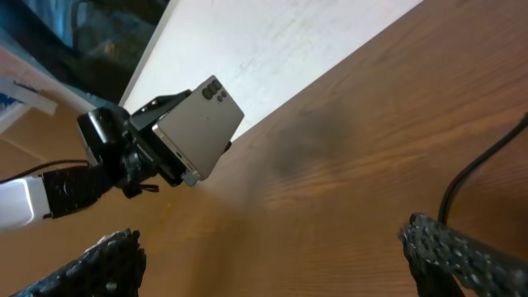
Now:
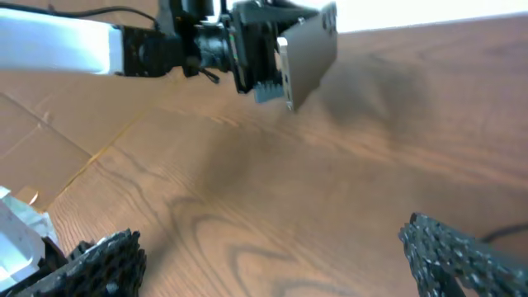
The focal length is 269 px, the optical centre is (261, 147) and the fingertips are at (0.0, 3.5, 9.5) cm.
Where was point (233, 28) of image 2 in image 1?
[135, 138]
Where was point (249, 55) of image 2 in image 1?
[160, 152]
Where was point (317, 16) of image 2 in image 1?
[193, 94]
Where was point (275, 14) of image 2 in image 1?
[160, 110]
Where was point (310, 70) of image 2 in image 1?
[209, 136]
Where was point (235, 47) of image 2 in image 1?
[145, 151]
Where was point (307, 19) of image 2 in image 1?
[184, 100]
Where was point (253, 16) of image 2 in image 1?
[143, 120]
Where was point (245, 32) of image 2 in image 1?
[145, 136]
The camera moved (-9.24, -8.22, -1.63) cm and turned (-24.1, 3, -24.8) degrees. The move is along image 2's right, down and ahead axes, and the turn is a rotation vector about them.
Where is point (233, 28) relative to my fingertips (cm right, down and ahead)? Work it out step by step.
Match in image 1: (135, 138)
Lens distortion: small
Without the rotation = (135, 138) rotated by (24.1, -3, 24.8) degrees = (141, -52)
Disparity in x = 141 - 233 = -92 px
Pixels from centre = 141 - 261 = -120 px
Depth = (focal length * move right - pixels from centre * move ahead) / disparity = (269 * (-9.24) - (-120) * (-1.63)) / (-92) = (-2485.56 - 195.6) / (-92) = -2681.16 / (-92) = 29.1 cm
Right of the camera = (x - centre x) * depth / focal length = (233 - 261) * 29.1 / 269 = -3.0 cm
Down from the camera = (y - centre y) * depth / focal length = (28 - 147) * 29.1 / 269 = -12.9 cm
From the fingertips = (right, down, depth) - fingertips = (-3.0, -12.9, 29.1) - (0.0, 3.5, 9.5) = (-3.0, -16.4, 19.6) cm
Is that point where the fingertips would close? no
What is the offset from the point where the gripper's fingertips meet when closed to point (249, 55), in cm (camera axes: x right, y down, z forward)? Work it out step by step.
Match in image 1: (160, 152)
Lens distortion: small
Without the rotation = (160, 152) rotated by (24.1, -3, 24.8) degrees = (165, -20)
Disparity in x = 165 - 249 = -84 px
Pixels from centre = 165 - 261 = -96 px
Depth = (focal length * move right - pixels from centre * move ahead) / disparity = (269 * (-9.24) - (-96) * (-1.63)) / (-84) = (-2485.56 - 156.48) / (-84) = -2642.04 / (-84) = 31.5 cm
Right of the camera = (x - centre x) * depth / focal length = (249 - 261) * 31.5 / 269 = -1.4 cm
Down from the camera = (y - centre y) * depth / focal length = (55 - 147) * 31.5 / 269 = -10.8 cm
From the fingertips = (right, down, depth) - fingertips = (-1.4, -10.8, 31.5) - (0.0, 3.5, 9.5) = (-1.4, -14.3, 22.0) cm
Is that point where the fingertips would close? no
